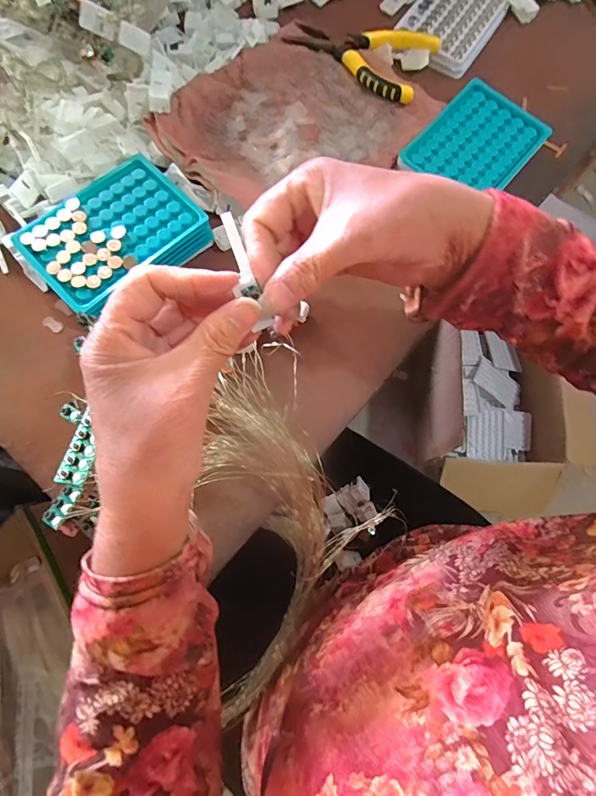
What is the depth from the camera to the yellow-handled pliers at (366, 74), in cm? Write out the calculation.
Opposite edges: (282, 36), (410, 103)
Real span across the line of sight ≈ 14.9 cm
Span in the image = √((410 - 282)² + (103 - 36)²) = 144 px
Focal length ≈ 430 px
Distance from the camera = focal length · real span / span in the image = 430 · 14.9 / 144 = 44.5 cm
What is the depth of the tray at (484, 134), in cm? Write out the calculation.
Opposite edges: (480, 79), (399, 169)
Real span across the line of sight ≈ 11.4 cm
Span in the image = √((480 - 399)² + (169 - 79)²) = 121 px
Distance from the camera = focal length · real span / span in the image = 430 · 11.4 / 121 = 40.5 cm
